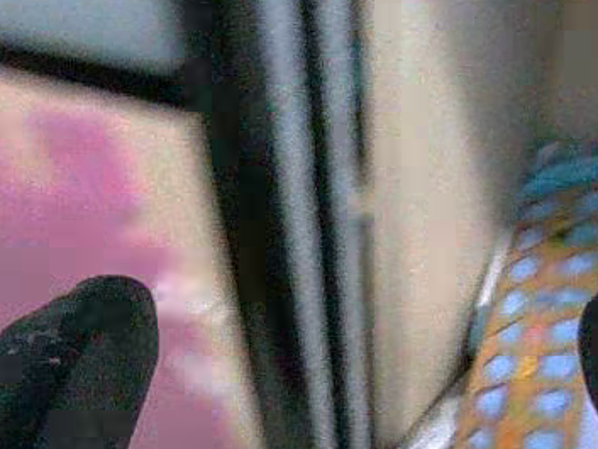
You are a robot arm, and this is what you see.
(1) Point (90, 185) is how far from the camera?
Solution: About 35 cm
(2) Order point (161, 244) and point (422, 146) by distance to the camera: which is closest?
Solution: Point (161, 244)
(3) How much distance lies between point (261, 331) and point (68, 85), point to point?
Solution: About 15 cm
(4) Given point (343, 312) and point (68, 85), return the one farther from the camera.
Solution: Point (343, 312)
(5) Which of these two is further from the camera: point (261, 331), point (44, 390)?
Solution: Point (261, 331)
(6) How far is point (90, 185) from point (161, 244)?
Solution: About 5 cm
